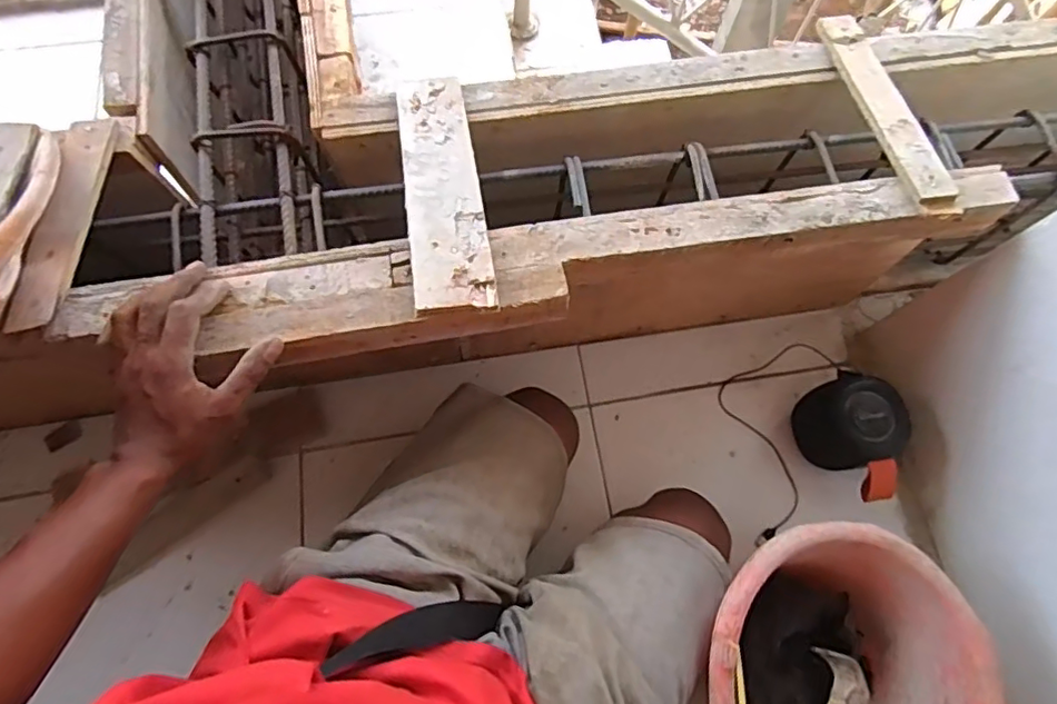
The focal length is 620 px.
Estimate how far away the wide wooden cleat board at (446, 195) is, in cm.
61.4
